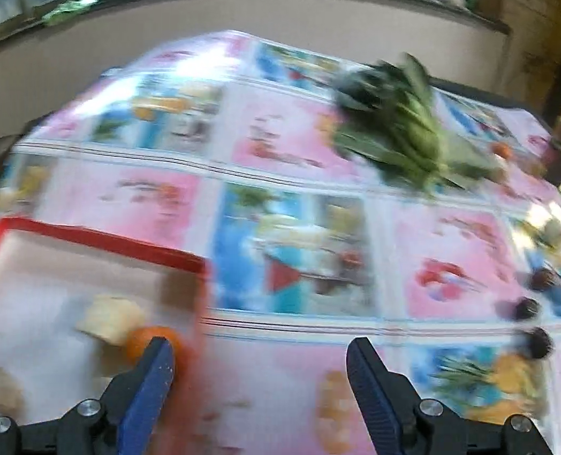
Input: Camera-to-spot at pixel x=43, y=105 range?
A) 1.060 meters B) 1.648 meters
Output: A
Input: What's the depth of the spot at pixel x=113, y=61 in this frame?
A) 0.679 meters B) 0.992 meters C) 0.465 meters D) 0.319 meters
Output: B
Input: The spot at pixel x=382, y=309 is how far from the camera?
A) 0.130 meters B) 0.208 meters
Output: B
Input: For this image, determine the depth of the spot at pixel x=387, y=277.
A) 0.475 meters B) 0.225 meters
Output: B
